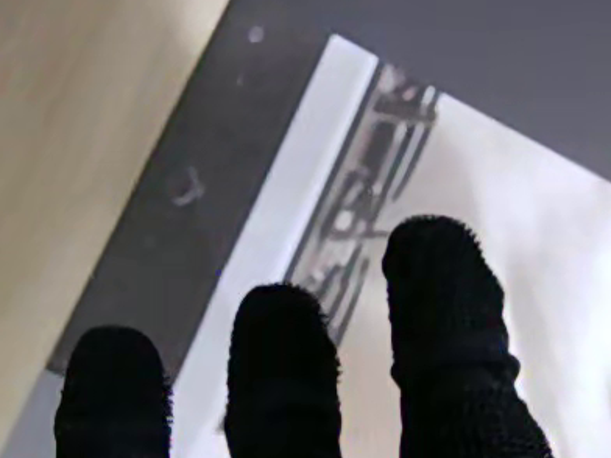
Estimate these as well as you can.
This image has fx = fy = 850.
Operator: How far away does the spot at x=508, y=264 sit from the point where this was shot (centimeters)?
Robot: 48 centimeters.
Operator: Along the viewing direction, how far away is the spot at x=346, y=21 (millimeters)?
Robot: 256 millimeters.
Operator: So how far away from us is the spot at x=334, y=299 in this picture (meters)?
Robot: 0.49 meters.
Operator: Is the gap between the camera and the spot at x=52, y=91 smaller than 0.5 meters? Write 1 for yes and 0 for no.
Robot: 1
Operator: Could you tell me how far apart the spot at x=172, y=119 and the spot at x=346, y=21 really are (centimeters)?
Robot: 28 centimeters.
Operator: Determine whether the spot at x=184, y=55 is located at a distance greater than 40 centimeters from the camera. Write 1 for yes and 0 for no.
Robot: 1
